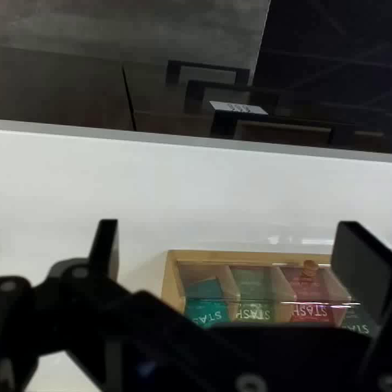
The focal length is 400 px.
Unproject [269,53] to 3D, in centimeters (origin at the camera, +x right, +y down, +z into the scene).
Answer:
(24.6, -48.5, 140.1)

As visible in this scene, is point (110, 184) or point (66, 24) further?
point (66, 24)

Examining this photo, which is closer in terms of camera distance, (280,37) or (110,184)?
(110,184)

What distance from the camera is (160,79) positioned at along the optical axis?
1340 millimetres

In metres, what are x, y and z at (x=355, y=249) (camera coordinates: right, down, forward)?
(0.056, 0.019, 0.150)

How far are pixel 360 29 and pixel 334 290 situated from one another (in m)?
1.17

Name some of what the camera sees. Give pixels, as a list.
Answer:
- low clear-lidded tea box (173, 280)

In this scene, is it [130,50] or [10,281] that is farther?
[130,50]

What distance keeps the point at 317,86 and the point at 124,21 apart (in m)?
0.72

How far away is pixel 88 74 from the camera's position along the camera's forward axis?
129.4cm

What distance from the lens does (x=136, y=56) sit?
1441mm

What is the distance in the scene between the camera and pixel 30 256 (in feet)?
1.61

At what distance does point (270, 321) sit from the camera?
0.48 m

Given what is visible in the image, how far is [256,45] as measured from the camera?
149.6cm

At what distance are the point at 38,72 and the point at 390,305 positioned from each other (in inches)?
52.38

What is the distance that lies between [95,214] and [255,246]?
0.22 metres

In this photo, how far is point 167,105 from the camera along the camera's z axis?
3.763 feet

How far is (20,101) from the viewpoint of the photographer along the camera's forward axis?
1.02 metres
